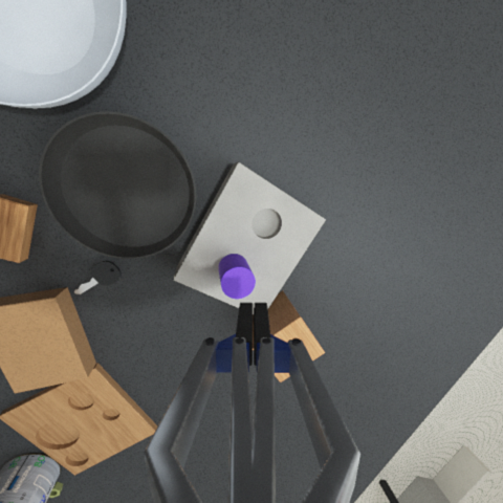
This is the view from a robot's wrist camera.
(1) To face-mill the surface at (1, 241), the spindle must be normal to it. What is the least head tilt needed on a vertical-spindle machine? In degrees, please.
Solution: 0
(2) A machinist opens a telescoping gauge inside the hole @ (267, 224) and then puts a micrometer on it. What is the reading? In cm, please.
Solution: 3.2
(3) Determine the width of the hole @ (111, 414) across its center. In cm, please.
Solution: 2.1
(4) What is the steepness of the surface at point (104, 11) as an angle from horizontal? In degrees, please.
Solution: 28
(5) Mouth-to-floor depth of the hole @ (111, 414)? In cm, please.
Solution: 0.6
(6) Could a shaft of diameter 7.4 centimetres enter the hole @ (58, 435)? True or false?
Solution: false
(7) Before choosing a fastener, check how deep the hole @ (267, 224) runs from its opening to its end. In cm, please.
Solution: 1.0
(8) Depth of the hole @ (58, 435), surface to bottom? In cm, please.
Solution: 0.6
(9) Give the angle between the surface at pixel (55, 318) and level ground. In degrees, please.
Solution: 1
